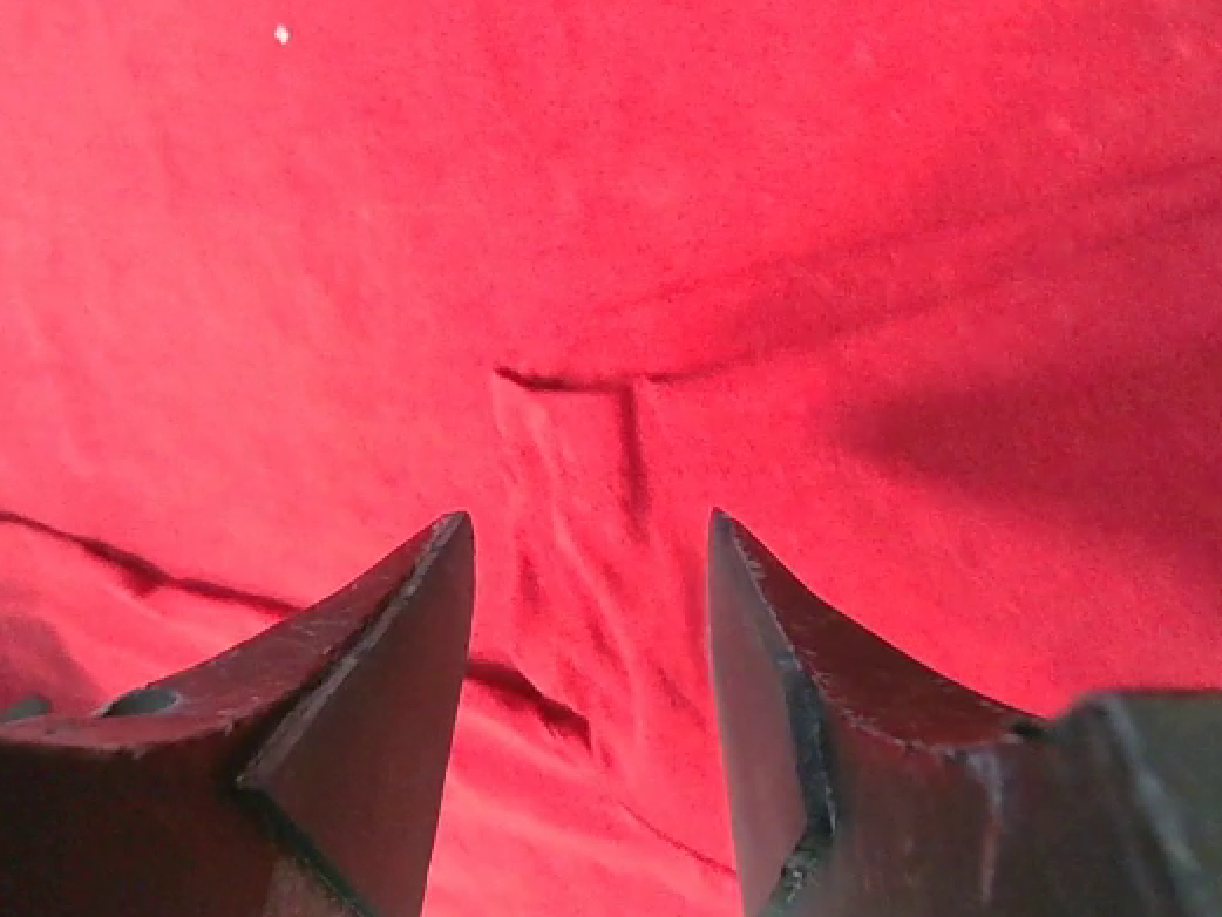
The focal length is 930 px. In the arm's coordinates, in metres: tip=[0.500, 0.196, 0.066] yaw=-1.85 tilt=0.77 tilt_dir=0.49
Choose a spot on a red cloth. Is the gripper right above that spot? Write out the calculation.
Red cloth: at (890, 214)
Going straight down, the gripper lands at: (715, 454)
Error right in the image ≈ 0.030 m
Error up in the image ≈ 0.049 m
Image right, in the arm's axes = (cos(yaw), sin(yaw)) = (cos(-1.85), sin(-1.85)) = (-0.276, -0.961)
Image up, in the arm's axes = (-sin(yaw), cos(yaw)) = (0.961, -0.276)
Move = error right × image right + error up × image up = 0.030 × (-0.276, -0.961) + 0.049 × (0.961, -0.276) = (0.039, -0.042) m
New position = tip + move = (0.500, 0.196) + (0.039, -0.042) = (0.539, 0.154) m
Length of the move = √(0.039² + (-0.042)²) = 0.057 m
Lined up (within 0.02 m)? 0.057 ≥ 0.02, so no
